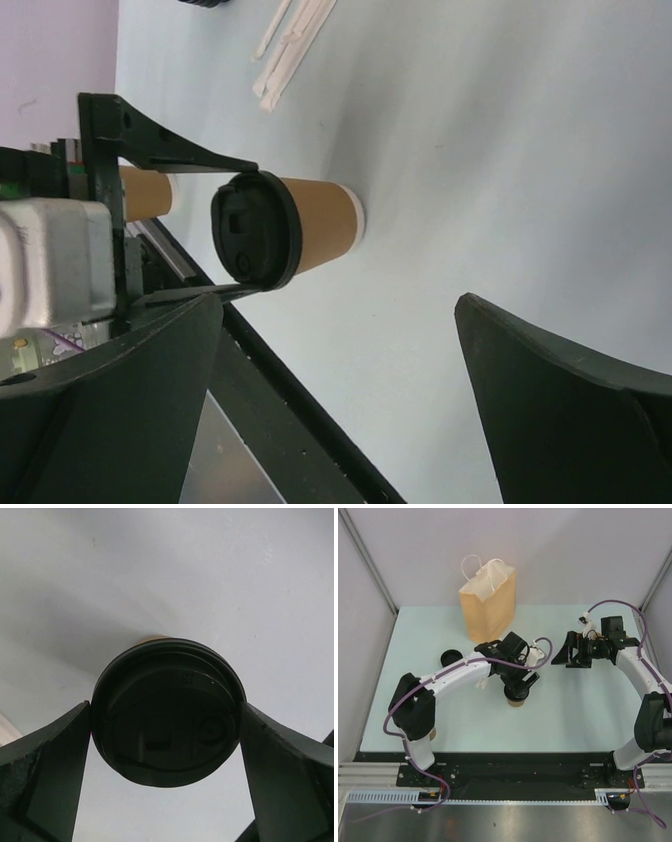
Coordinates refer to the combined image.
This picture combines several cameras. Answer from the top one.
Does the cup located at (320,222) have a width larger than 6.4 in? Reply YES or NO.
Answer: NO.
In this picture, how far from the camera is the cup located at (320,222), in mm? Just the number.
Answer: 296
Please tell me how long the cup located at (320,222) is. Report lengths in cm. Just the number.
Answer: 12.0
